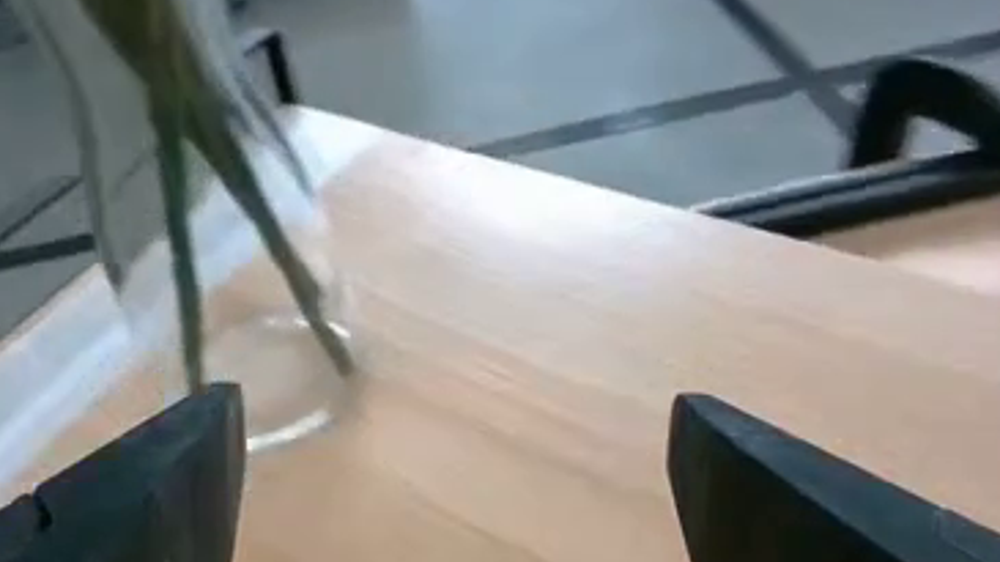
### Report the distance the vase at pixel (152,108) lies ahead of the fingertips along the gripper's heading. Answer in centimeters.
Moving straight along its axis, the tool tip reaches the level of the vase at pixel (152,108) after 7.5 centimeters.

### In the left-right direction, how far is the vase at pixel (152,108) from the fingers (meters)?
The left/right displacement of the vase at pixel (152,108) relative to the tool tip is 0.056 meters left.

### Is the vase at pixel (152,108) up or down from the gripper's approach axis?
To aim directly at the vase at pixel (152,108), the end effector must shift, in its own frame, up.

